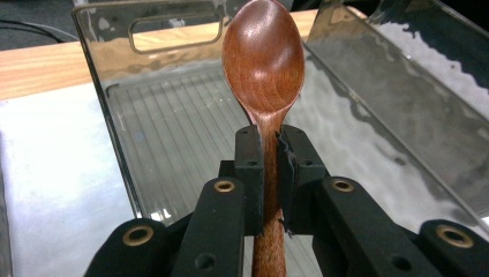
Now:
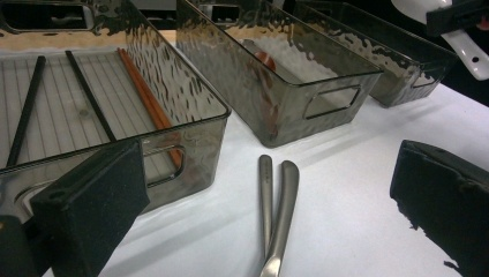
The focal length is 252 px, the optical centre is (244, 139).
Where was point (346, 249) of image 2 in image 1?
out of view
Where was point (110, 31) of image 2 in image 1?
out of view
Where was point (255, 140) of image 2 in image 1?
out of view
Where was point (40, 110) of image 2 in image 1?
out of view
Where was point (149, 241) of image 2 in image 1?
out of view
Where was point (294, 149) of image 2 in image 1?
out of view
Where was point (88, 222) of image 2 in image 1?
on the gripper
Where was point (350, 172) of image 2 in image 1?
out of view
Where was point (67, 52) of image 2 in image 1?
out of view
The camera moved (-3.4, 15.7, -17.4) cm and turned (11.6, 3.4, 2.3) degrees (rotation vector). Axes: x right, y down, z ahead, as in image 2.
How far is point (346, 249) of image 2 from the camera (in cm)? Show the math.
In image 1: out of view, so can't triangulate
Depth by eye ≈ 19.5 cm
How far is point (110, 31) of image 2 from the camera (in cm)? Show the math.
In image 1: out of view, so can't triangulate
Depth by eye ≈ 32.2 cm
